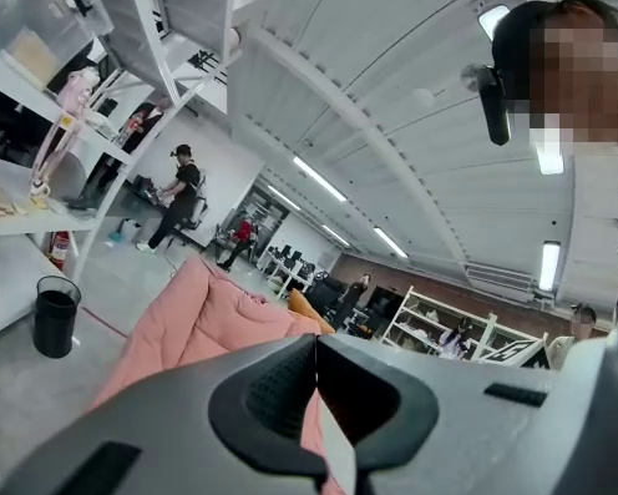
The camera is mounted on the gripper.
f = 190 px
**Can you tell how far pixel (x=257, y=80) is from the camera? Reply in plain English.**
From the lens, pixel (x=257, y=80) is about 218 cm away.

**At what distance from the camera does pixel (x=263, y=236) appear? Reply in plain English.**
Along the camera's viewing axis, pixel (x=263, y=236) is 465 cm out.

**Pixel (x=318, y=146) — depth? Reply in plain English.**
From where the picture was taken, pixel (x=318, y=146) is about 307 cm away.

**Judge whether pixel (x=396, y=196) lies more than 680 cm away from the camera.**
No

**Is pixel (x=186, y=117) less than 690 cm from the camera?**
Yes

